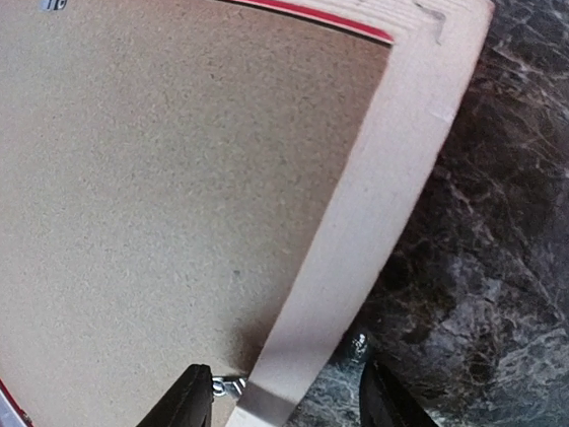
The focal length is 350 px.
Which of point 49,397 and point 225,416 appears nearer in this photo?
point 225,416

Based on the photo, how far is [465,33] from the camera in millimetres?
63

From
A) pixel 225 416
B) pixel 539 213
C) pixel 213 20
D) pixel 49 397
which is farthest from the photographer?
pixel 49 397

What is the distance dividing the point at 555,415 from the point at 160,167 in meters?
0.15

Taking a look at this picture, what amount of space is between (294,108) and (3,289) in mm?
237

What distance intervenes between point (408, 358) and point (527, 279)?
4.0cm

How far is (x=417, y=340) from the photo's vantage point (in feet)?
0.29

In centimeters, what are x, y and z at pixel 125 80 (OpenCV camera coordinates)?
(-5.5, -4.6, 10.6)

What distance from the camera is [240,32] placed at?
87mm

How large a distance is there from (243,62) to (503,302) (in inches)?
3.74

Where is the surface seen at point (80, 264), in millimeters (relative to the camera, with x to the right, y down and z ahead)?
(-89, 23, 133)

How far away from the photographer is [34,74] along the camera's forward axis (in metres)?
0.13

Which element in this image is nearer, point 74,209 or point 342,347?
point 342,347

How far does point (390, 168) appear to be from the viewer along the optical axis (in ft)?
0.25

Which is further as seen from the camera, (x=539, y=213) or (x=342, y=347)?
(x=342, y=347)

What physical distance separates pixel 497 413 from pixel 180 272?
112 mm

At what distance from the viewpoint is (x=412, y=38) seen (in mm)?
68

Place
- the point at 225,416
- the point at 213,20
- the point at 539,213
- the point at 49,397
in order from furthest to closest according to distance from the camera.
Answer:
the point at 49,397 > the point at 225,416 > the point at 213,20 > the point at 539,213

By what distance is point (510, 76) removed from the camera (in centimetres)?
6.6

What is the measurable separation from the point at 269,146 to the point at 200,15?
47 mm

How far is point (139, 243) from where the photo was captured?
0.12m

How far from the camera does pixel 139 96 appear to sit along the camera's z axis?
4.11 inches

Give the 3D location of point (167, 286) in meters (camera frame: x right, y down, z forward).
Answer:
(-0.040, 0.025, 0.113)
